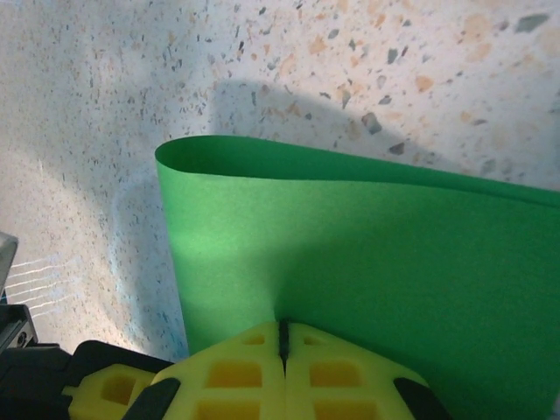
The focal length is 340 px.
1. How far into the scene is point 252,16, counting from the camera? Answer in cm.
8.6 cm
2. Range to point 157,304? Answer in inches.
6.0 in
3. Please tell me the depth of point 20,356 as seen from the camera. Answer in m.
0.110 m
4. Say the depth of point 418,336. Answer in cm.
6.9 cm
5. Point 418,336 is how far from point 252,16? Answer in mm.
85 mm
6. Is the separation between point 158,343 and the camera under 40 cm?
yes
